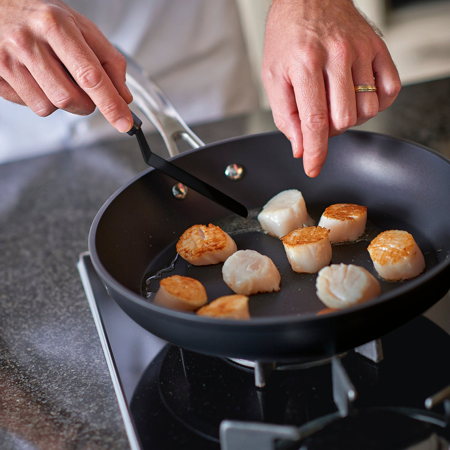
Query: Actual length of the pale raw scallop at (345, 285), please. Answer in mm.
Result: 41
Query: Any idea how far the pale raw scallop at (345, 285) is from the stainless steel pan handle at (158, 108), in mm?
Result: 256
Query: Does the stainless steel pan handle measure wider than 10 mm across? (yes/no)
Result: yes
